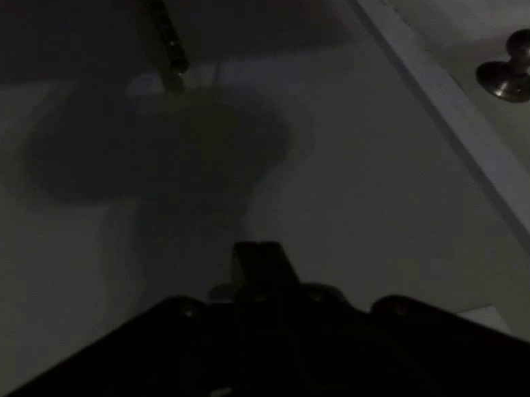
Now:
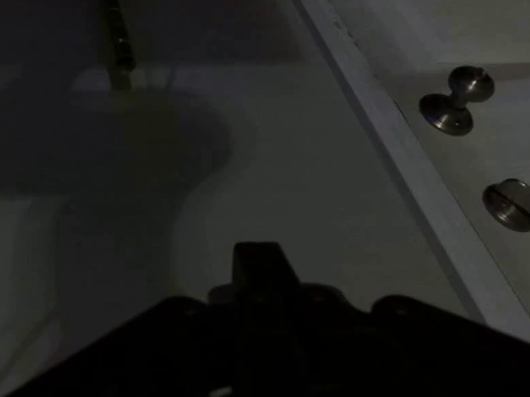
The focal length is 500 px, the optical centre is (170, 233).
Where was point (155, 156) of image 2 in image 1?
[215, 153]
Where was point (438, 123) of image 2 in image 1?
[498, 91]
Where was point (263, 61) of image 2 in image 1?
[311, 47]
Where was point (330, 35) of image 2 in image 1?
[377, 13]
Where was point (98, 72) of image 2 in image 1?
[151, 76]
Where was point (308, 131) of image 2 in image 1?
[365, 113]
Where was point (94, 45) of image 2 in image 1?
[144, 49]
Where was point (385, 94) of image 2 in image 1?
[440, 67]
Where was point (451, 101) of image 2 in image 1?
[510, 67]
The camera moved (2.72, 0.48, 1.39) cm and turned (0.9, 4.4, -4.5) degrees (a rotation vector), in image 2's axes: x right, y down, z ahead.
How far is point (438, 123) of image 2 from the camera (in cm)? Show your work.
In image 1: (498, 91)
Lens distortion: small
With the camera's turn undone = (498, 91) rotated by (-0.9, -4.4, 4.5) degrees = (454, 129)
Shift in x = 454 - 438 = 16 px
Pixels from centre = 454 - 170 = 284 px
Depth = (focal length × move right - pixels from centre × move ahead) / shift = (500 × 2.72 - 284 × 1.39) / 16 = (1360 - 394.76) / 16 = 965.24 / 16 = 60.3 cm
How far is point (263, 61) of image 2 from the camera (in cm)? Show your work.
In image 1: (311, 47)
Lens distortion: small
With the camera's turn undone = (311, 47) rotated by (-0.9, -4.4, 4.5) degrees = (283, 69)
Shift in x = 283 - 263 = 20 px
Pixels from centre = 283 - 170 = 113 px
Depth = (focal length × move right - pixels from centre × move ahead) / shift = (500 × 2.72 - 113 × 1.39) / 20 = (1360 - 157.07) / 20 = 1202.93 / 20 = 60.1 cm
